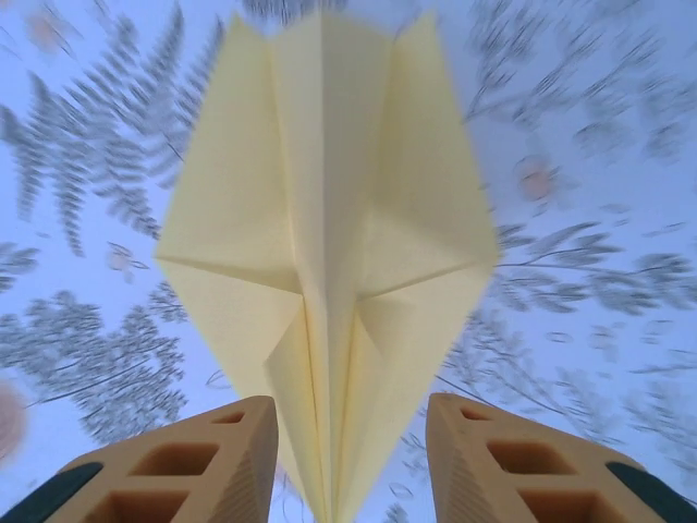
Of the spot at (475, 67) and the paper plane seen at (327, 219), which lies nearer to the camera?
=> The paper plane seen at (327, 219), I think.
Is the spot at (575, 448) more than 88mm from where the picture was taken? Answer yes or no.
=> no
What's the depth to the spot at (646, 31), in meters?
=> I'd estimate 0.171m.
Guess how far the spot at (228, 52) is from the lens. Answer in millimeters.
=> Maybe 170mm.
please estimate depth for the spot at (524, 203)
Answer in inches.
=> Depth: 6.8in.
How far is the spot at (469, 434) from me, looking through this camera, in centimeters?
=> Somewhere near 7.3cm.
